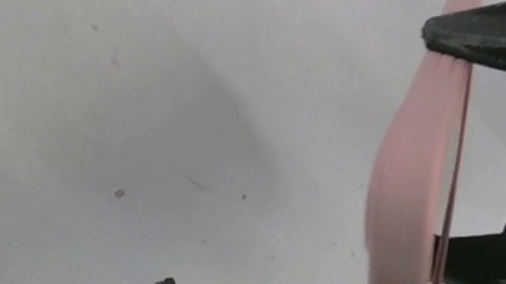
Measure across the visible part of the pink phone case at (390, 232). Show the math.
Physical span ≈ 1.3 cm
Endpoints: (364, 228), (434, 239)
Apparent span = √((434 − 364)² + (239 − 228)²) = 71 px
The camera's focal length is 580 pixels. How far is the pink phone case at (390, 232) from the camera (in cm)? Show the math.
Depth = focal length × physical span ÷ apparent span = 580 × 1.3 ÷ 71 = 10.6 cm
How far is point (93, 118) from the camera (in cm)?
24.1
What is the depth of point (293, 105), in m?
0.309
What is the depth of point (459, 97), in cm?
13.2
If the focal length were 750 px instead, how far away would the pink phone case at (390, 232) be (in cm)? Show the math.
Depth = focal length × physical span ÷ apparent span = 750 × 1.3 ÷ 71 = 13.7 cm
